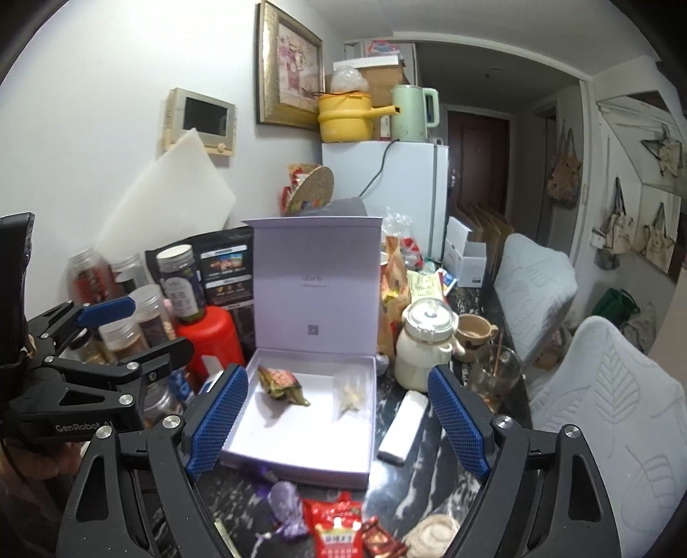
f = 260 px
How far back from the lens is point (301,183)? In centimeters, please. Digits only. 59.9
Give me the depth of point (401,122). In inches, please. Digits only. 33.4
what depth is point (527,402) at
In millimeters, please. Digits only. 381
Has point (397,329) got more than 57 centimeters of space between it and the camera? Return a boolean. False
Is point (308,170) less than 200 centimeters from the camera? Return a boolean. True
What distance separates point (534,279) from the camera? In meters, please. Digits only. 0.582
